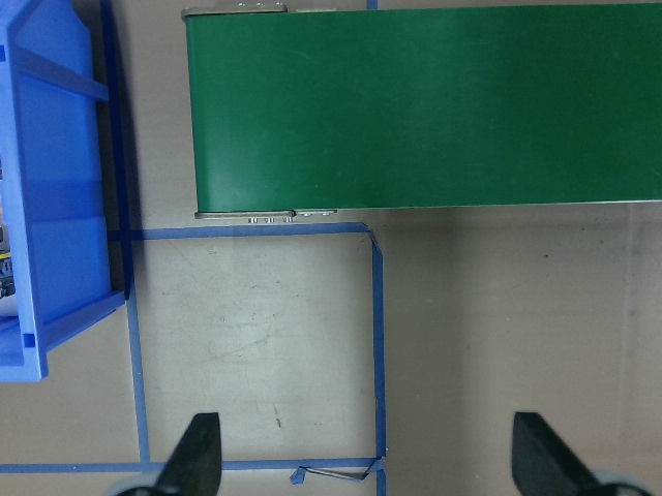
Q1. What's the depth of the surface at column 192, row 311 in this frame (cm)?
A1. The depth is 46.7 cm.

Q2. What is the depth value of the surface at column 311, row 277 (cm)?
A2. Its depth is about 46.1 cm.

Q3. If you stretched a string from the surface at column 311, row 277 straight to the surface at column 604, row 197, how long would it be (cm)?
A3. Close to 25.8 cm.

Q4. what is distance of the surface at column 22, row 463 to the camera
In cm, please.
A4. Close to 48.9 cm.

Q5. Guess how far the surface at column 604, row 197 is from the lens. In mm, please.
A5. Roughly 379 mm.

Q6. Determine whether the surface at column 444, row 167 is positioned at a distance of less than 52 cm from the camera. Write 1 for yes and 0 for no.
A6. 1

